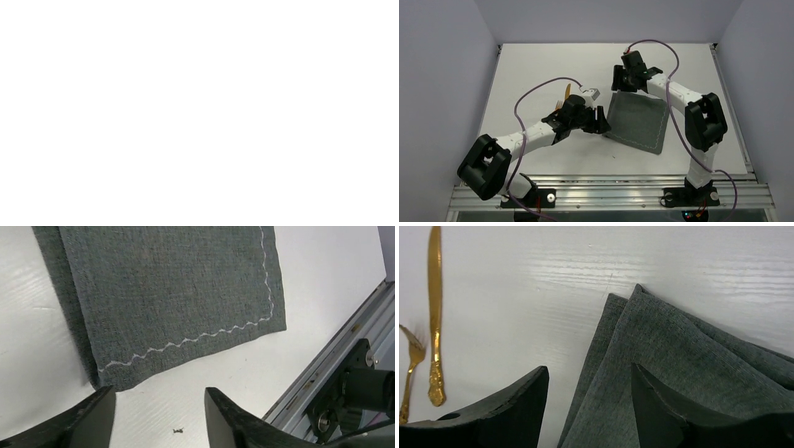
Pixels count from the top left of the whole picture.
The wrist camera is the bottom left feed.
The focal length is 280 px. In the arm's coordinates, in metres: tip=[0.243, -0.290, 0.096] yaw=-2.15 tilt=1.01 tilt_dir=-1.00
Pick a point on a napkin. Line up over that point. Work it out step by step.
Napkin: pixel (168, 272)
Spot straight below the gripper: (106, 381)
Offset right in the picture ~ 0.057 m
Offset up in the picture ~ 0.094 m
Picture right, in the arm's axes = (cos(yaw), sin(yaw)) = (cos(-2.15), sin(-2.15)) = (-0.547, -0.837)
Picture up, in the arm's axes = (-sin(yaw), cos(yaw)) = (0.837, -0.547)
Move = offset right * picture right + offset up * picture up = 0.057 * (-0.547, -0.837) + 0.094 * (0.837, -0.547) = (0.047, -0.099) m
Goal = tip + move = (0.243, -0.290) + (0.047, -0.099) = (0.290, -0.389) m
Length of the move = sqrt(0.047**2 + (-0.099)**2) = 0.110 m
Lined up already (within 0.02 m)? 0.110 >= 0.02, so no
